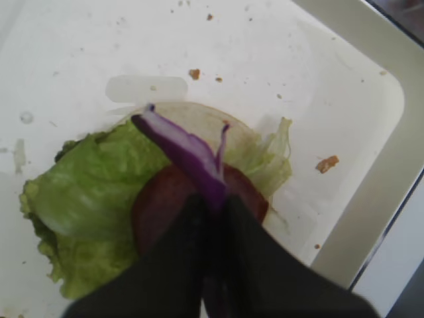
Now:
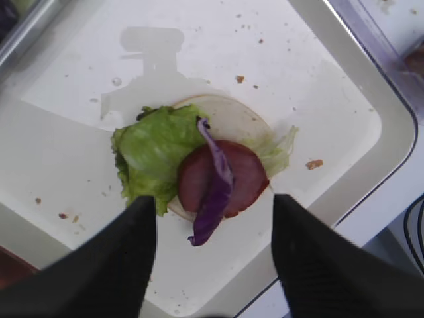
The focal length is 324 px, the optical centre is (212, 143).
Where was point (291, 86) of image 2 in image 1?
[266, 67]
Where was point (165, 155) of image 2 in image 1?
[100, 203]
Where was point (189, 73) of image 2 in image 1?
[123, 83]
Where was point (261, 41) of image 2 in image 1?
[210, 17]
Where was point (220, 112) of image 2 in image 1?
hidden
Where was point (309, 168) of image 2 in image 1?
[322, 171]
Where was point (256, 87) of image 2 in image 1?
[219, 79]
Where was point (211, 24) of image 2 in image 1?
[135, 9]
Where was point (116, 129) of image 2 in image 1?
[28, 181]
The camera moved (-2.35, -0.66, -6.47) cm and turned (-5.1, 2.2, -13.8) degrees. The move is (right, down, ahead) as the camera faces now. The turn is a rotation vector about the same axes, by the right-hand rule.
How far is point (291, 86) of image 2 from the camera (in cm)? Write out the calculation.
Same point in image 1: (266, 67)
Lens distortion: small
Corrected for the turn = (266, 67) rotated by (5.1, -2.2, 13.8) degrees = (275, 51)
Disparity in y = 51 - 86 = -35 px
Pixels from centre = 51 - 143 = -92 px
Depth = (focal length * move down - pixels from centre * move ahead) / disparity = (324 * (-0.66) - (-92) * (-6.47)) / (-35) = (-213.84 - 595.24) / (-35) = -809.08 / (-35) = 23.1 cm
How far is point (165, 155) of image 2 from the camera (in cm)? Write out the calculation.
Same point in image 1: (100, 203)
Lens distortion: small
Corrected for the turn = (100, 203) rotated by (5.1, -2.2, 13.8) degrees = (79, 145)
Disparity in x = 79 - 165 = -86 px
Pixels from centre = 79 - 212 = -133 px
Depth = (focal length * move right - pixels from centre * move ahead) / disparity = (324 * (-2.35) - (-133) * (-6.47)) / (-86) = (-761.4 - 860.51) / (-86) = -1621.91 / (-86) = 18.9 cm
